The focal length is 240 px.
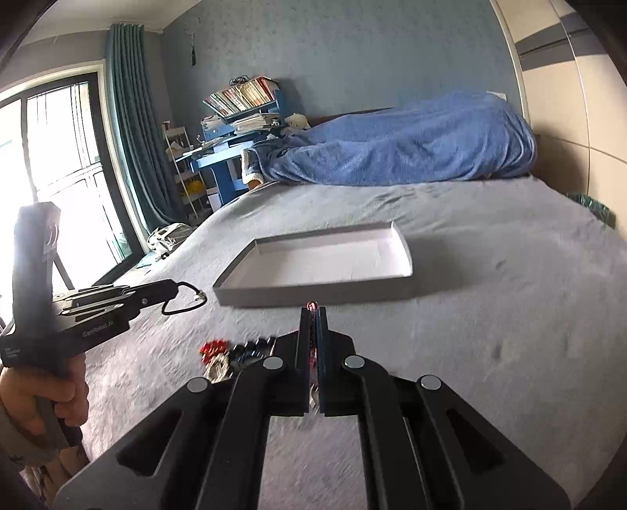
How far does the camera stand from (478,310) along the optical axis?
243mm

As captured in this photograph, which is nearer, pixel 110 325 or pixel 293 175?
pixel 110 325

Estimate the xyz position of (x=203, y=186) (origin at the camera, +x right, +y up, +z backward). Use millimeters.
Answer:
(-1088, 721, -2197)

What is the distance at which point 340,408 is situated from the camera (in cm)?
6.4

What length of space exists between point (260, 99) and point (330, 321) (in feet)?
5.962

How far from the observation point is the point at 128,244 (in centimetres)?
177.6

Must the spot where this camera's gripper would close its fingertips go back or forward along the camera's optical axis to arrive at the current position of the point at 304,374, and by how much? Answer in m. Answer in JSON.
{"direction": "back", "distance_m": 0.053}

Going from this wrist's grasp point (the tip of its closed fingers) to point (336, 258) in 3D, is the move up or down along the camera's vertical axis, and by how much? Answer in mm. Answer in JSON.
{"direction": "up", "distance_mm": 35}

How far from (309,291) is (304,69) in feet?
6.206

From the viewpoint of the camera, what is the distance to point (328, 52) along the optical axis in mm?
1336

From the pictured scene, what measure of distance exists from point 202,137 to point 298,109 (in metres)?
1.008

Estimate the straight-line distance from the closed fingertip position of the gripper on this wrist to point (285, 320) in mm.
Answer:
196

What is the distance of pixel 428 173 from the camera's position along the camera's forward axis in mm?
838

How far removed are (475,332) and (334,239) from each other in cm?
32.2

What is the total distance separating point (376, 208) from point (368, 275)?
0.320 metres

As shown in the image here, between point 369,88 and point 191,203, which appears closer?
point 369,88

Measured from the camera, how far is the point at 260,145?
3.872 ft

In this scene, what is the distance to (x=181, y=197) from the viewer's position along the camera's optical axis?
6.791 feet

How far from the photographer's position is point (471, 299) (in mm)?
262

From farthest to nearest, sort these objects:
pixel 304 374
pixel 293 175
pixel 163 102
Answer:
pixel 163 102, pixel 293 175, pixel 304 374

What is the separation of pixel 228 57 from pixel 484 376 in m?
2.500

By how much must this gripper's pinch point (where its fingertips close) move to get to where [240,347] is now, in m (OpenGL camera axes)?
(-0.088, -0.074, -0.145)

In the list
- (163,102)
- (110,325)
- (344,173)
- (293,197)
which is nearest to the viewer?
(110,325)

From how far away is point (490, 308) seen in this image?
23.8cm

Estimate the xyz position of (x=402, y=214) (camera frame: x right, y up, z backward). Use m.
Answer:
(0.229, 0.108, -0.565)

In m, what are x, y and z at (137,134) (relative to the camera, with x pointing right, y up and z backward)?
(-1.493, 1.061, -1.478)

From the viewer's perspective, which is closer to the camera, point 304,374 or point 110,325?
point 304,374
